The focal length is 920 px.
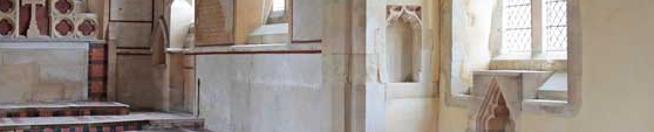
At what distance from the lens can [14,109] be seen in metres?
10.8

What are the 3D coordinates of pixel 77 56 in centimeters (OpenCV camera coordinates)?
(-336, -13, 1241)

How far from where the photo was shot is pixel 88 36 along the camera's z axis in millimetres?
12499

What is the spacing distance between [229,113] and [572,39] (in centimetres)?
551

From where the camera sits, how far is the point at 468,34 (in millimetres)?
6362

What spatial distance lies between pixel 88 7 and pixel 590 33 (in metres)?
9.11

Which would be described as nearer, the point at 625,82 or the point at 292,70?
the point at 625,82

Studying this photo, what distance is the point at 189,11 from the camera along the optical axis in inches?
469

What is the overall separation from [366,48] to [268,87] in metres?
2.65

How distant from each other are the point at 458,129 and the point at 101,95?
7432mm

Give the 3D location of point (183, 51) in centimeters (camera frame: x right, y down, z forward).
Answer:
(-179, -18, 1147)

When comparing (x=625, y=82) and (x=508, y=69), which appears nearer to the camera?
(x=625, y=82)

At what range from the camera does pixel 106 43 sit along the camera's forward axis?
12602 millimetres

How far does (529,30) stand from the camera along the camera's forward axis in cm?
617

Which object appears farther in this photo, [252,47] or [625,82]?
[252,47]

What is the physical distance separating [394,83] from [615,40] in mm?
2140

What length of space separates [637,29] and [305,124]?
13.6 feet

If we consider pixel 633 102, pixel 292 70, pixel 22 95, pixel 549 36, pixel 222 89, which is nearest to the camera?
pixel 633 102

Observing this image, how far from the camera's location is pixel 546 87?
5.42 m

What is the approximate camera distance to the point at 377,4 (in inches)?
255

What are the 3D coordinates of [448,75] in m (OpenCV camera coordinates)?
(0.85, 0.07, 6.43)

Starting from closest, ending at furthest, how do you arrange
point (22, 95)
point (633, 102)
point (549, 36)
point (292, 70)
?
point (633, 102) → point (549, 36) → point (292, 70) → point (22, 95)

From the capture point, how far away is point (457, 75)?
6.38 meters
